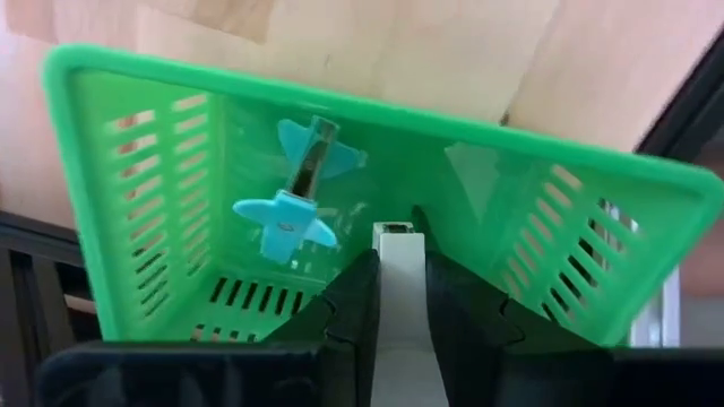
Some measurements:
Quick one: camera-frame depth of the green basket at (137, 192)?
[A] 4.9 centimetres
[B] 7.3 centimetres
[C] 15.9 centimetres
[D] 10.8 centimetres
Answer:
D
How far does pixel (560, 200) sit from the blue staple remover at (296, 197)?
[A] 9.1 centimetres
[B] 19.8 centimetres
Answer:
A
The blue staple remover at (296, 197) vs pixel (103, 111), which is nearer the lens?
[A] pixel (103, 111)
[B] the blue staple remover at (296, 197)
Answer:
A
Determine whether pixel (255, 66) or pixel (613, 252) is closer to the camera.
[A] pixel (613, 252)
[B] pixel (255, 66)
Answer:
A
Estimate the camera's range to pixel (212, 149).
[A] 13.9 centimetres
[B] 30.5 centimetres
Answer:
A
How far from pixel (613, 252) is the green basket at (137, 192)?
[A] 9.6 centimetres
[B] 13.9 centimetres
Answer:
B
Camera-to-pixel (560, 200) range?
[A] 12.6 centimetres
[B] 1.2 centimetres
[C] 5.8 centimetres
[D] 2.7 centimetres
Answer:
A
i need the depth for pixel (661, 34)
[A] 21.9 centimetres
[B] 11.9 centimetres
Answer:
B
